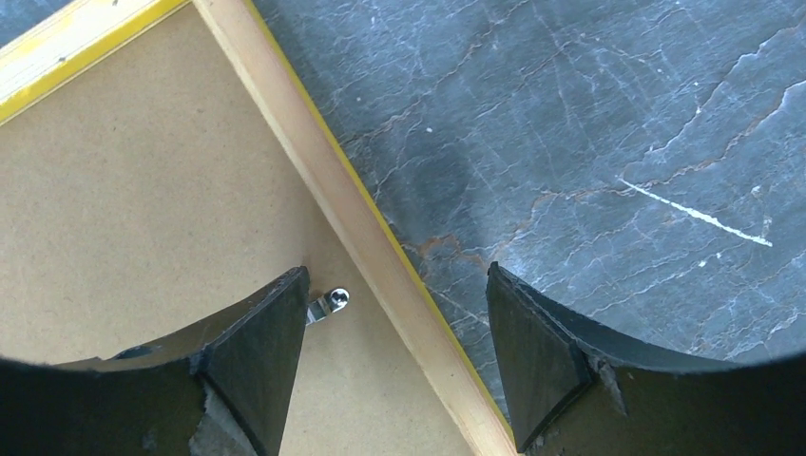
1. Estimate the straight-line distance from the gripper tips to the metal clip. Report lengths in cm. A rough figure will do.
3 cm
